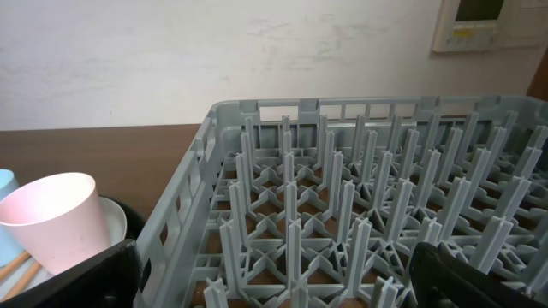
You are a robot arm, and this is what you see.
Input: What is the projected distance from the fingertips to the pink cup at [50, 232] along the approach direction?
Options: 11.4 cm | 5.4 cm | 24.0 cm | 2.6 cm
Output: 11.4 cm
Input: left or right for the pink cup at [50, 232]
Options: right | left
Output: left
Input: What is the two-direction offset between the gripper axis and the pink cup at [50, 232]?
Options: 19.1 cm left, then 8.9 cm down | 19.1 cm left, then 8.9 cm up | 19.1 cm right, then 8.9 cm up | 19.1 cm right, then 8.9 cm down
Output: 19.1 cm left, then 8.9 cm down
